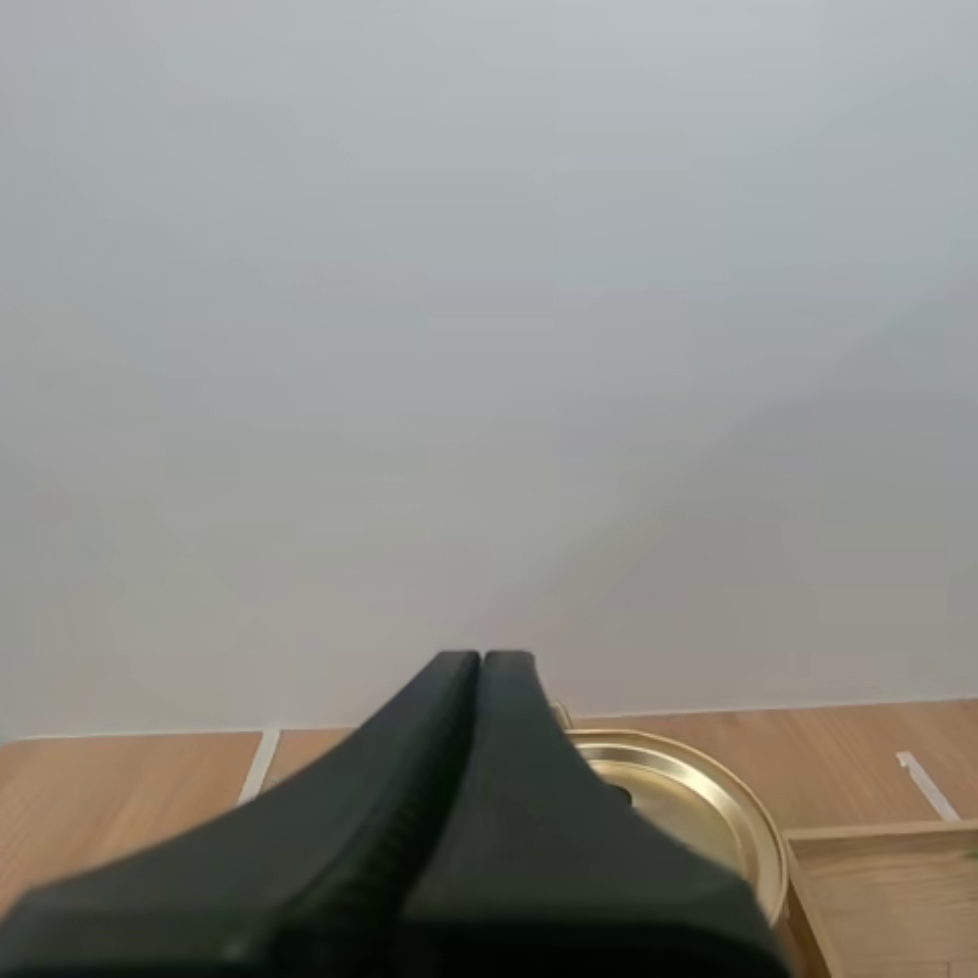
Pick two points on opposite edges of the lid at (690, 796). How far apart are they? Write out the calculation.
True size ≈ 12.6 cm
Edge pixels: (608, 729), (787, 875)
Size in pixels = sqrt((787 - 608)^2 + (875 - 729)^2) = 231 px
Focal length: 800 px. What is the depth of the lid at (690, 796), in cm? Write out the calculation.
Depth = focal length * true size / size in pixels = 800 * 12.6 / 231 = 43.6 cm
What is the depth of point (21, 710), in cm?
55.2
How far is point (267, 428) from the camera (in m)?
0.495
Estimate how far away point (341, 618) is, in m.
0.549
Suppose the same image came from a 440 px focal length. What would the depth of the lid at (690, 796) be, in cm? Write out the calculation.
Depth = focal length * true size / size in pixels = 440 * 12.6 / 231 = 24.0 cm
